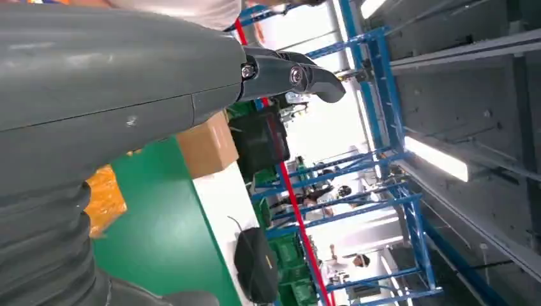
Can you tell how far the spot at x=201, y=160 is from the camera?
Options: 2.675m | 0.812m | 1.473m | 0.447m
0.812m
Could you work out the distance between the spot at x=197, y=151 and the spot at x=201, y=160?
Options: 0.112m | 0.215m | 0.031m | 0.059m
0.031m
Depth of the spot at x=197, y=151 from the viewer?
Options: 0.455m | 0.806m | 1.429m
0.806m
